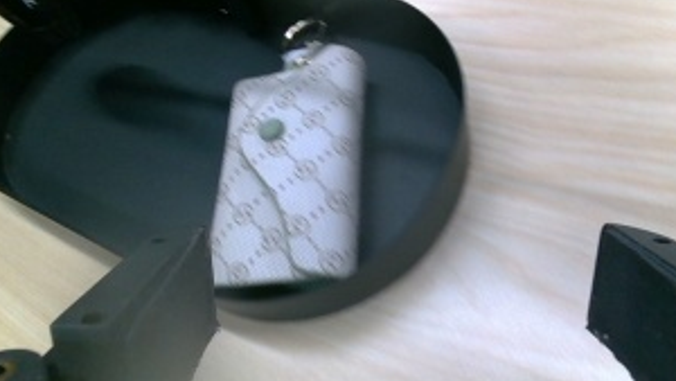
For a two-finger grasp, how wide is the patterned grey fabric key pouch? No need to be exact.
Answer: 2 inches
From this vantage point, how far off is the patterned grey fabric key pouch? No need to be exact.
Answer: 7 inches
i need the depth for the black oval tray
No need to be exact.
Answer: 7 inches
